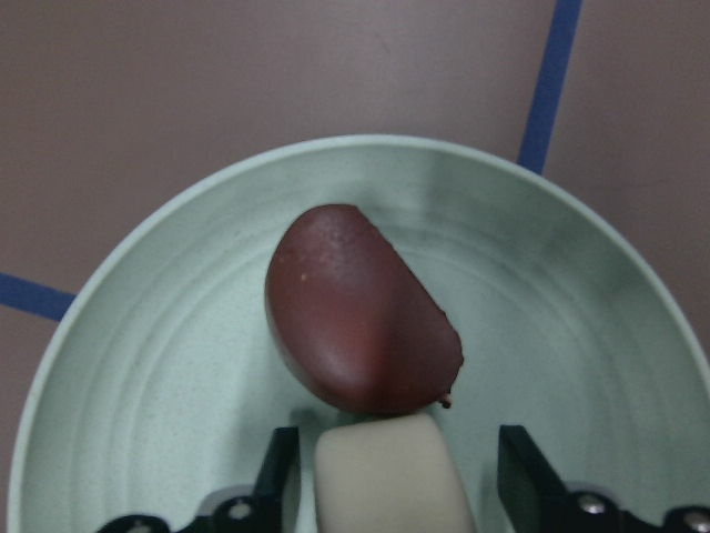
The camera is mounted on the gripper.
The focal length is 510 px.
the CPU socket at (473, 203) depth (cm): no CPU socket visible
measured depth of the dark reddish-brown bun at (355, 317) (cm): 13
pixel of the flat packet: can't see any flat packet
cream-white bun position in the image: (384, 478)
